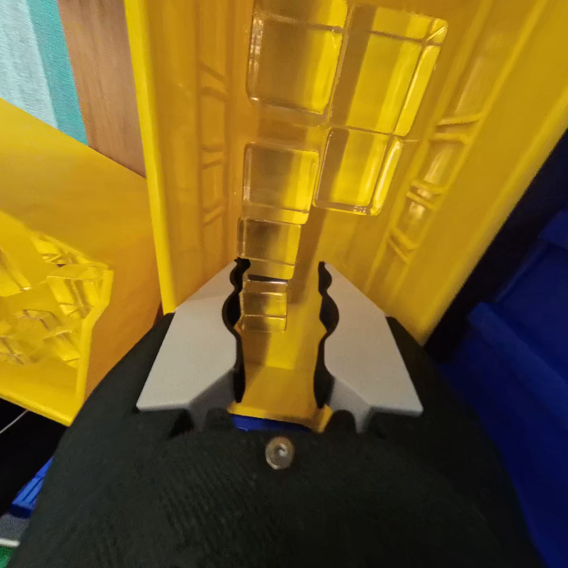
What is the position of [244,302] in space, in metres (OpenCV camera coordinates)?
(-0.030, 0.014, 0.183)

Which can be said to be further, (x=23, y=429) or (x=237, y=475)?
(x=23, y=429)

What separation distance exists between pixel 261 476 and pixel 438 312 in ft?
0.258

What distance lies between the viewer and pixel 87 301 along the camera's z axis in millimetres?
192

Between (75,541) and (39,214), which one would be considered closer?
(75,541)

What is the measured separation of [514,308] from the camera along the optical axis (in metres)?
0.077

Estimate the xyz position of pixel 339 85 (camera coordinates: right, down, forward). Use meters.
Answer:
(0.027, -0.098, 0.121)

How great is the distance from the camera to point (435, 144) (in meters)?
0.101

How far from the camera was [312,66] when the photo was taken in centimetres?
11.7

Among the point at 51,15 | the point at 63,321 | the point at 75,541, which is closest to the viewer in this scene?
the point at 75,541

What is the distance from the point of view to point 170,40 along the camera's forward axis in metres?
0.062

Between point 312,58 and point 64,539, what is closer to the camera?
point 64,539

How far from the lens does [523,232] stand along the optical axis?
78 mm

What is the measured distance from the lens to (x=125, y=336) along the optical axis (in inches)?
5.34

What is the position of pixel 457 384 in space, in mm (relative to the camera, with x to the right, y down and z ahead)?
(64, 37, 90)

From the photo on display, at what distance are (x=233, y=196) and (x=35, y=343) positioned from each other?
26.6 cm

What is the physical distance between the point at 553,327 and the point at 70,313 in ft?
0.887

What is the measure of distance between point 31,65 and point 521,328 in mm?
1828

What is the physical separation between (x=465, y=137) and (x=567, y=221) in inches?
1.61

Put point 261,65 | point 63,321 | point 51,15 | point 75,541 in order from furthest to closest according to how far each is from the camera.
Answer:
point 51,15, point 63,321, point 261,65, point 75,541

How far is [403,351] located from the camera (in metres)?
0.078

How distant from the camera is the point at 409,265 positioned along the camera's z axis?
10.8 cm

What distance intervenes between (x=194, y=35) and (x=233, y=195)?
6.6 centimetres
